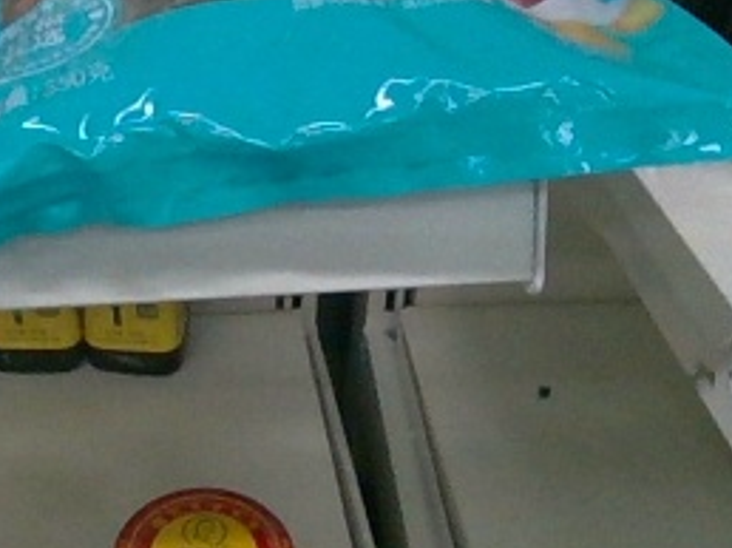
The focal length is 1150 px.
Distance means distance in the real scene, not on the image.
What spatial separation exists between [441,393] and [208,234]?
46.3 cm

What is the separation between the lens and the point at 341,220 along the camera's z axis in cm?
27.2

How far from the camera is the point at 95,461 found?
63.5cm

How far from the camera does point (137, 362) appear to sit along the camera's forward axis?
0.686 meters

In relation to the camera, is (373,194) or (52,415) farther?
(52,415)

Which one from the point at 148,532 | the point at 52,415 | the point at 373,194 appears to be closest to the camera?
the point at 373,194

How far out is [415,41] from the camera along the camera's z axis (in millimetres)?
265

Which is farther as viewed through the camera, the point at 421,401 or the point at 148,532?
the point at 421,401

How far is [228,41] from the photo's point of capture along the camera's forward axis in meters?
0.259

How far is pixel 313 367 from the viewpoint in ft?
2.409

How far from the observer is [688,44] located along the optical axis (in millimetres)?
284

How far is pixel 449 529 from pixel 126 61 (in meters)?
0.432

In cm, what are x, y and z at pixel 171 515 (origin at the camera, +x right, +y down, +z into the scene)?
(-7.9, 9.7, 46.2)

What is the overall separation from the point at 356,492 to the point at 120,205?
0.423 metres

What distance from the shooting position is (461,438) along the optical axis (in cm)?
68.6

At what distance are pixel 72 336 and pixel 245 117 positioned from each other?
45.0cm

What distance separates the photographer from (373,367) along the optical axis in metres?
0.705

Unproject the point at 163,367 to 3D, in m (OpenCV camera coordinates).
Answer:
(-0.124, 0.057, 0.691)

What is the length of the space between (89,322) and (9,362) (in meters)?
0.057

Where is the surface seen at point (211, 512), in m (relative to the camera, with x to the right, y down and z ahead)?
(-0.063, 0.095, 0.466)

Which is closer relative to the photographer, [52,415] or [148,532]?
[148,532]

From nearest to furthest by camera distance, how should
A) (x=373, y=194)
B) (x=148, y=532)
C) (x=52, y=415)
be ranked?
1. (x=373, y=194)
2. (x=148, y=532)
3. (x=52, y=415)

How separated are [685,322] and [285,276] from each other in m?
0.144
